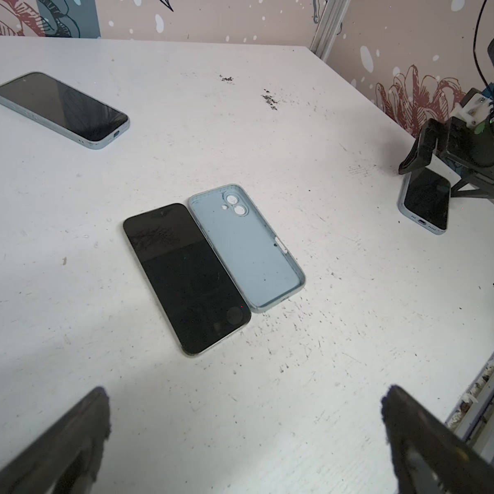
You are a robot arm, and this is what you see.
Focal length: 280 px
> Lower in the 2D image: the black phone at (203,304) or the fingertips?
the fingertips
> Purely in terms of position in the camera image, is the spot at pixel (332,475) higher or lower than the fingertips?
lower
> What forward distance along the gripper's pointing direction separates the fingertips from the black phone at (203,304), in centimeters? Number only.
14.4
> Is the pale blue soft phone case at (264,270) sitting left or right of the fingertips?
right
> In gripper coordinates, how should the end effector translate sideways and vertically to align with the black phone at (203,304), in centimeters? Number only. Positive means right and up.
(-3.5, -7.6)
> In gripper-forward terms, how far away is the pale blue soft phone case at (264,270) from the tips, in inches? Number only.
7.6
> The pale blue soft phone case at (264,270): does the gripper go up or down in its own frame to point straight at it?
down
